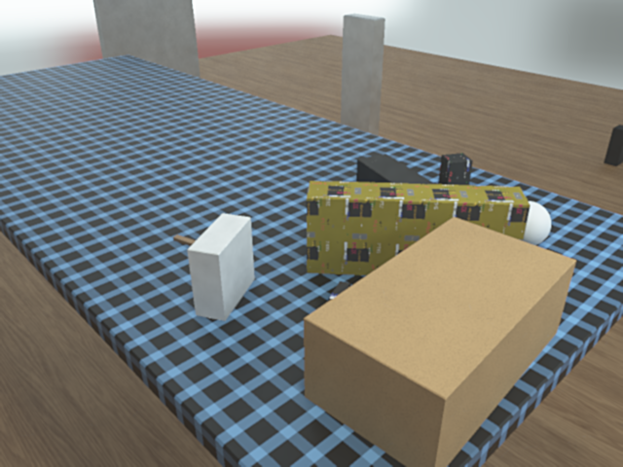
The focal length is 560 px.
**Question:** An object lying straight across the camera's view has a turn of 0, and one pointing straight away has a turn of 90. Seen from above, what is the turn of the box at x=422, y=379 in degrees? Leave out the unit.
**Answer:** 48

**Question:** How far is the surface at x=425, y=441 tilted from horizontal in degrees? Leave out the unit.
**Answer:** 90

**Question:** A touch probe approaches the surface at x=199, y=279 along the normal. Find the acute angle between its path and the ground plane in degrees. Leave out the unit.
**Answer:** 0

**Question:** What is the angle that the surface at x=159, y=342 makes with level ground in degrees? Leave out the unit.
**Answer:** 0

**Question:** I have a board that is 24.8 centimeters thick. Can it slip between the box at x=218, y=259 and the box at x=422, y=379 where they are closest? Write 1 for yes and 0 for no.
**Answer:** 0

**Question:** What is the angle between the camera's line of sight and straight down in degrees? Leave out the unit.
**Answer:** 60

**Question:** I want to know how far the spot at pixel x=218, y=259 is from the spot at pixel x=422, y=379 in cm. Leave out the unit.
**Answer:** 24.0

